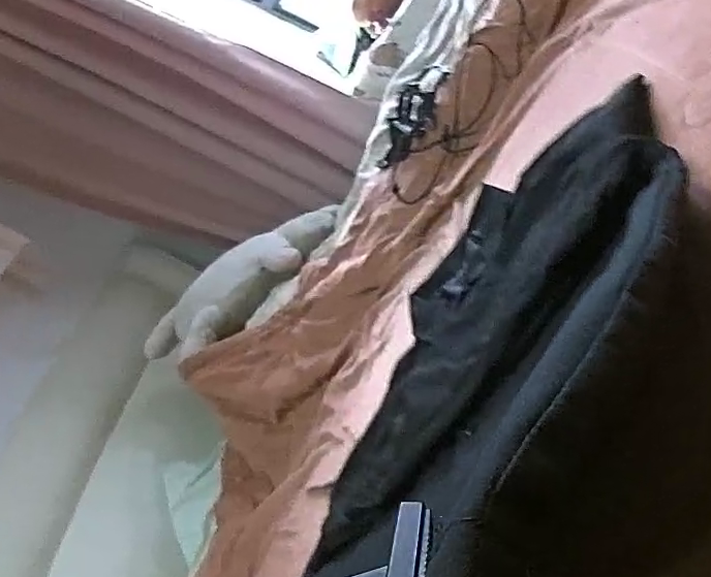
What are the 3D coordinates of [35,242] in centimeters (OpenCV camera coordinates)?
(-113.0, -18.7, 205.2)

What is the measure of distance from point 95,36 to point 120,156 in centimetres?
42.2

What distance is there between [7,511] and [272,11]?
224.6 centimetres

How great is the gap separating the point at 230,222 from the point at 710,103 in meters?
1.888

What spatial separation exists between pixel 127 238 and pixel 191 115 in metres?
0.583

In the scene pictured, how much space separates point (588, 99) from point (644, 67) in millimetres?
101

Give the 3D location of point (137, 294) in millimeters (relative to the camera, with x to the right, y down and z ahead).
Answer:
(-754, 8, 2126)

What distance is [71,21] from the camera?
5.785 ft

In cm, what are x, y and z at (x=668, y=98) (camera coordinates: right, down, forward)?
(23.8, -15.6, 44.4)

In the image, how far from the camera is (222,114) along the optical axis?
75.39 inches

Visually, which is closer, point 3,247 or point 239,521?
point 239,521

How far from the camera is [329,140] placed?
1.949 m

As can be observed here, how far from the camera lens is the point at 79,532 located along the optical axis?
1359 millimetres

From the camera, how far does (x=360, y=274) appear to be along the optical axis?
1.153 meters

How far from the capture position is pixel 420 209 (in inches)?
41.35

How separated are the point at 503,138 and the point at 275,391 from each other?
0.708m

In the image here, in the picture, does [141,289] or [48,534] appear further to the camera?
[141,289]

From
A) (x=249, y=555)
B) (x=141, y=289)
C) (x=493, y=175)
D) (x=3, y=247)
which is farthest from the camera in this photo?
(x=141, y=289)

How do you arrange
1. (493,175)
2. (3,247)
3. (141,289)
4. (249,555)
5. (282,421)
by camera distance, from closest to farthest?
1. (493,175)
2. (249,555)
3. (282,421)
4. (3,247)
5. (141,289)

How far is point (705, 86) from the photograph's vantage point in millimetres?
397

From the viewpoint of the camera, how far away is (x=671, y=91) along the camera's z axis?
447mm

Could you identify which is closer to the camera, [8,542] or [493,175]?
[493,175]

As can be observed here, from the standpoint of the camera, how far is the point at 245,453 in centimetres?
135.6
